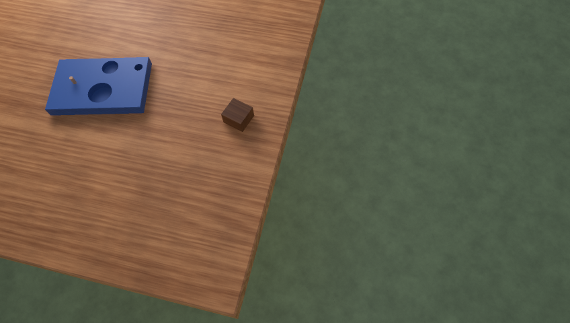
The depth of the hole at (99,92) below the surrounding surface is 1 cm.
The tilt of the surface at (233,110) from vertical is 90 deg.
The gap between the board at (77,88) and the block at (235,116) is 12 cm.
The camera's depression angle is 64 deg.
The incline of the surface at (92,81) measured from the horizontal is 1 deg.
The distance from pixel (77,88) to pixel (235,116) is 24 cm.
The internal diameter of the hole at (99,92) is 4 cm.
